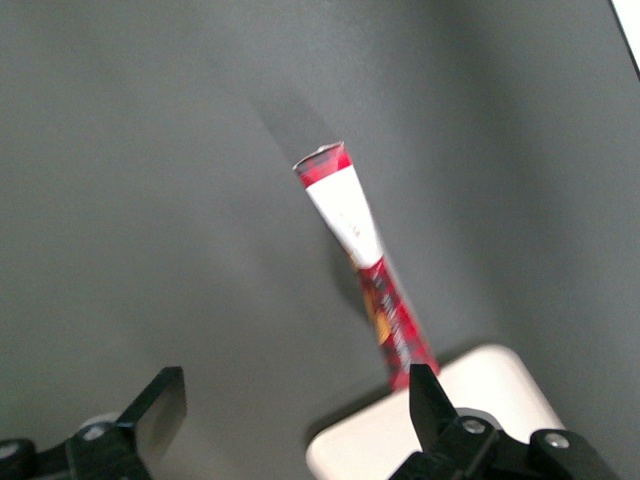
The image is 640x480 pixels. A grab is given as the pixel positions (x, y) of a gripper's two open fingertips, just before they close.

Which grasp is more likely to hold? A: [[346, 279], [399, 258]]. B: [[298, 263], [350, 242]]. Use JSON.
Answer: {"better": "A", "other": "finger_hits_object"}

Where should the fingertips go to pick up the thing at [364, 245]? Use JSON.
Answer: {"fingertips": [[346, 279], [398, 258]]}

